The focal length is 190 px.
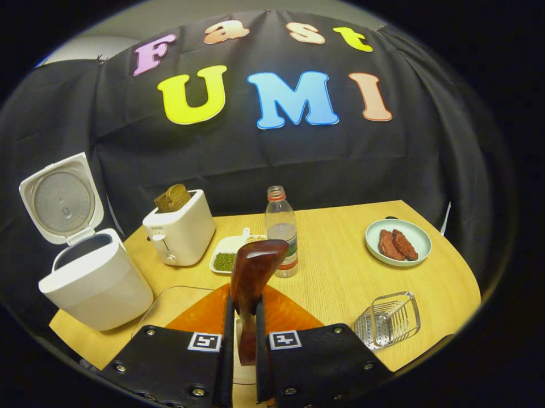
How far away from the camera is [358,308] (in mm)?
270

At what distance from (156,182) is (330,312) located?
2.977 ft

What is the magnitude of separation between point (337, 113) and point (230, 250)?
0.75 meters

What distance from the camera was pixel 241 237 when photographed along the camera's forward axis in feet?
1.82

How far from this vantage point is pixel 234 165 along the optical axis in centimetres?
76.0

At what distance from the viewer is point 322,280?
0.36m

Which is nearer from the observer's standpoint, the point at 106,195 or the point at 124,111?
the point at 124,111

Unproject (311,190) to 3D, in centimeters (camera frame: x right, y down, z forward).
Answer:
(17.9, -7.0, 80.4)

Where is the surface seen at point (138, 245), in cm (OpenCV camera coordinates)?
(-51.6, 18.4, 55.1)

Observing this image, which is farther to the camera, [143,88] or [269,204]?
[143,88]

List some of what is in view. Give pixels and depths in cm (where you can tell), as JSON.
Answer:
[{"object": "clear container", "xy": [174, 302]}, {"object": "bench", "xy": [332, 283], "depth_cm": 35.0}, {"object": "wooden spoon", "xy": [250, 278], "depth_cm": 9.1}, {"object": "rice cooker", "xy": [96, 278], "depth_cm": 15.8}, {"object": "white toaster", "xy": [180, 233], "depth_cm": 39.5}, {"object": "wire rack", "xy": [387, 320]}]

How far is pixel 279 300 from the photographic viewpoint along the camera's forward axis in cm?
10.7

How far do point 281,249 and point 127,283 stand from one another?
31.7 centimetres

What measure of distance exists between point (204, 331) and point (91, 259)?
285mm

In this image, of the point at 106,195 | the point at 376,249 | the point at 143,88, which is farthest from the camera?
the point at 106,195

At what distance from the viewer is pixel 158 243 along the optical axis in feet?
1.24

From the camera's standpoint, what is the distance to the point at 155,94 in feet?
1.86

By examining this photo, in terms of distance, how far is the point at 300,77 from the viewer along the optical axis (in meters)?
0.61
